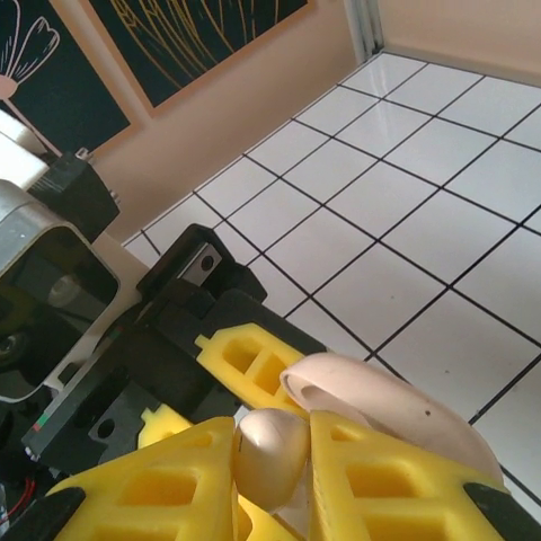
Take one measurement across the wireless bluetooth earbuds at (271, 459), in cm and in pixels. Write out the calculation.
Actual size ≈ 1.8 cm
Endpoints: (268, 512), (274, 409)
Size in pixels = sqrt((274 - 268)^2 + (512 - 409)^2) = 103 px
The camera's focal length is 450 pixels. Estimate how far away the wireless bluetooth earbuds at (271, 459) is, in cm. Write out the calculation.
Distance from the camera = focal length * actual size / size in pixels = 450 * 1.8 / 103 = 7.9 cm
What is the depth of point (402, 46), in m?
0.753
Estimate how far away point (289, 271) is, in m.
0.521
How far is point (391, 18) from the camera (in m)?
0.747
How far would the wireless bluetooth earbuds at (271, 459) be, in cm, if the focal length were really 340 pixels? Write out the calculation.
Distance from the camera = focal length * actual size / size in pixels = 340 * 1.8 / 103 = 5.9 cm
